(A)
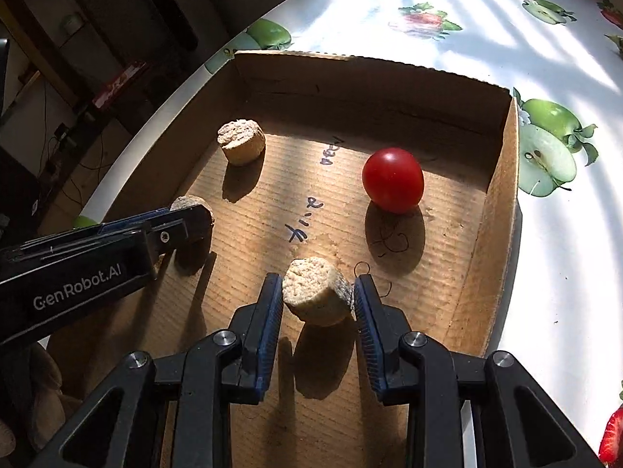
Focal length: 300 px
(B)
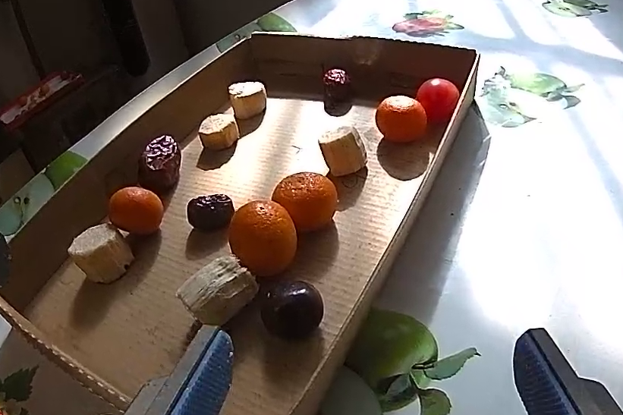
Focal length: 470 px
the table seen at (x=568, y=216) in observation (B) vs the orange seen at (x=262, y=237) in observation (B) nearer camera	The orange
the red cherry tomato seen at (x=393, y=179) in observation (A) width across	3.0 cm
